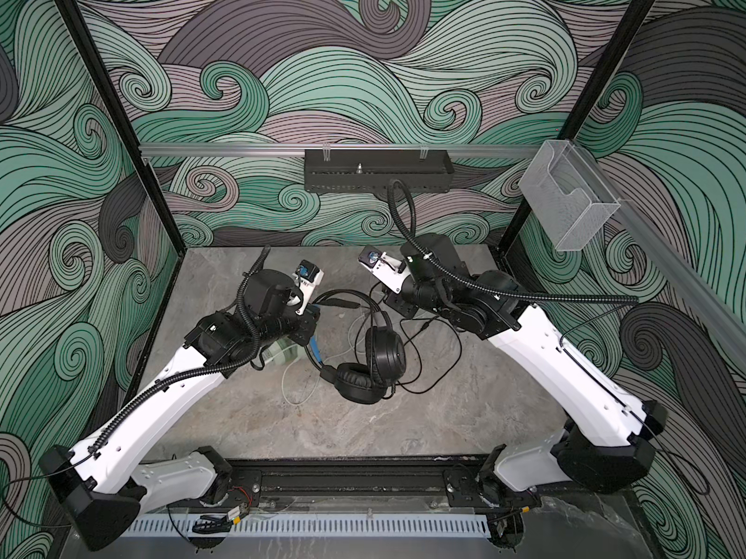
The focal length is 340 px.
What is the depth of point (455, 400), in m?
0.886
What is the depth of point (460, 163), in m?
1.044
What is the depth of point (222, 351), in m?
0.457
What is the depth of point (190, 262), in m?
1.208
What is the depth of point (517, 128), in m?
0.959
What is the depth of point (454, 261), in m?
0.472
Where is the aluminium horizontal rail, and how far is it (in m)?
(154, 150), 0.968 m
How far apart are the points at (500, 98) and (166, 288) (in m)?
1.178
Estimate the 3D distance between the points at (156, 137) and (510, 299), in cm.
99.6
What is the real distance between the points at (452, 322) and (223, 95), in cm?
81.4
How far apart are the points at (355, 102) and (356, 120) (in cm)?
5.0
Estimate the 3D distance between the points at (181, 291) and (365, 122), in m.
0.780
